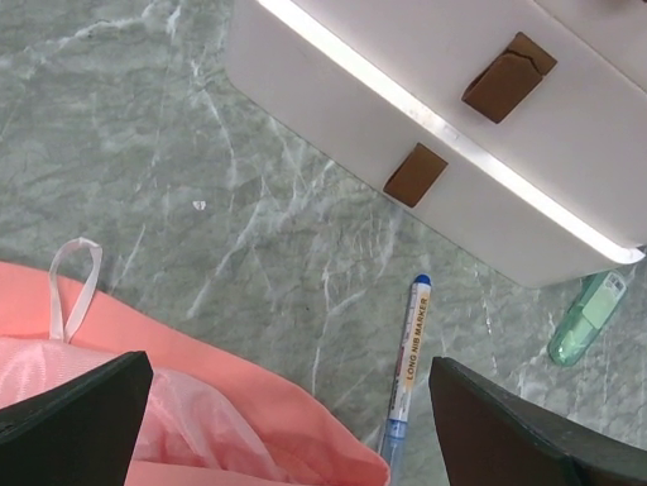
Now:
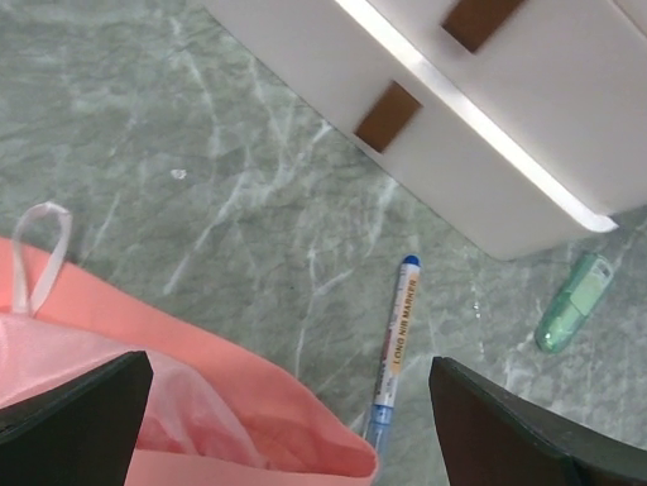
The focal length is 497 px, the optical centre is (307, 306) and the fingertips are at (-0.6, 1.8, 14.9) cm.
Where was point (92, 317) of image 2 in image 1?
[121, 341]
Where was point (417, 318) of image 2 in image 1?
[429, 334]
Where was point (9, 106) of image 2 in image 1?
[46, 150]
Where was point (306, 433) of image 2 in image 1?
[322, 447]
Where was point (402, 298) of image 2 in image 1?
[414, 316]
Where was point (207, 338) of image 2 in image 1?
[228, 358]
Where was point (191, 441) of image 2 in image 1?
[214, 456]
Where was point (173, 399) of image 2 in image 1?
[196, 416]
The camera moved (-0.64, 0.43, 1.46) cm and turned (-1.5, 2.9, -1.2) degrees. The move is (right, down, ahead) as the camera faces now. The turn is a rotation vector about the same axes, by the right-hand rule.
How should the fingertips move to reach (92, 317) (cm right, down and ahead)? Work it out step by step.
Match in image 1: (121, 341)
Lens distortion: small
Corrected for the turn = (121, 341) rotated by (1.5, -2.9, 1.2) degrees = (91, 324)
Disparity in y = 324 - 317 = 7 px, too small to triangulate
Estimated depth ~ 23.4 cm
Right of the camera = (x - centre x) * depth / focal length = (92 - 307) * 23.4 / 497 = -10.1 cm
Down from the camera = (y - centre y) * depth / focal length = (317 - 306) * 23.4 / 497 = 0.5 cm
Offset = (right, down, depth) - fingertips = (-10.1, 0.5, 23.4) - (-0.6, 1.8, 14.9) = (-9.5, -1.3, 8.5) cm
If I closed now, would that point be between the fingertips? no
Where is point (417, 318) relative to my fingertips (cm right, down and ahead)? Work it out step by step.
Match in image 1: (429, 334)
Lens distortion: small
Corrected for the turn = (429, 334) rotated by (1.5, -2.9, 1.2) degrees = (402, 323)
Disparity in x = 402 - 417 = -15 px
Pixels from centre = 402 - 307 = 95 px
Depth = (focal length * move right - pixels from centre * move ahead) / disparity = (497 * (-0.64) - 95 * 1.46) / (-15) = (-318.08 - 138.7) / (-15) = -456.78 / (-15) = 30.5 cm
Right of the camera = (x - centre x) * depth / focal length = (417 - 307) * 30.5 / 497 = 6.8 cm
Down from the camera = (y - centre y) * depth / focal length = (318 - 306) * 30.5 / 497 = 0.7 cm
Offset = (right, down, depth) - fingertips = (6.8, 0.7, 30.5) - (-0.6, 1.8, 14.9) = (7.4, -1.1, 15.6) cm
If I closed now, would that point be between the fingertips? no
